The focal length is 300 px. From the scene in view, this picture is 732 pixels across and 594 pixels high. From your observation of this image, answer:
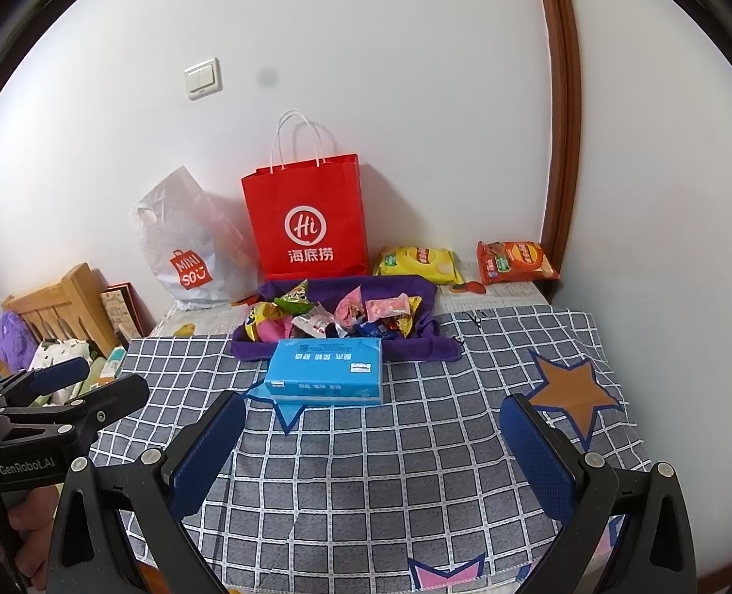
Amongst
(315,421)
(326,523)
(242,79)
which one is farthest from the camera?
(242,79)

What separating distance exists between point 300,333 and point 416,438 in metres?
0.273

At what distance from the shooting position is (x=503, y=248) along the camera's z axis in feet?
2.139

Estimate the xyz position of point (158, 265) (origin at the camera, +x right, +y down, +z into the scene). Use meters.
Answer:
(-0.484, -0.077, 0.574)

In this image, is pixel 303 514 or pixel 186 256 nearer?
pixel 303 514

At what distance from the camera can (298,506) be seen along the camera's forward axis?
27.2 cm

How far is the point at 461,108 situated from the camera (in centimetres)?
51.7

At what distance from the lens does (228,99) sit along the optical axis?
1.624 feet

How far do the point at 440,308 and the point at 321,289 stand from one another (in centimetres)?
24.8

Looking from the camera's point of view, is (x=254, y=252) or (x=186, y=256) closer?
(x=186, y=256)

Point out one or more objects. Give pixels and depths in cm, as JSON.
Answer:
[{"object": "grey Miniso plastic bag", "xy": [187, 240], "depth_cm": 52.4}, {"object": "checked tablecloth", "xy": [415, 462], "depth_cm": 30.7}, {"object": "blue tissue pack", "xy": [326, 370], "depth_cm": 37.8}, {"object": "purple cloth", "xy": [430, 346], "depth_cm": 44.3}, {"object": "yellow chip bag", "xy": [418, 264], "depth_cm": 63.7}, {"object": "red paper bag", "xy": [306, 220], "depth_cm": 56.4}]

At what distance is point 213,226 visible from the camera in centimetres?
55.2

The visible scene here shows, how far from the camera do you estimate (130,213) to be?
484 millimetres

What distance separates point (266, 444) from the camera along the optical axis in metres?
0.345

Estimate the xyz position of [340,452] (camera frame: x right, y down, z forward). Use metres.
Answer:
(-0.032, 0.192, 0.333)

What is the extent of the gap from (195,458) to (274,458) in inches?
12.29

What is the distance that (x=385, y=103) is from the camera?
51.7 cm

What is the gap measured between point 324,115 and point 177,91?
37.3 cm
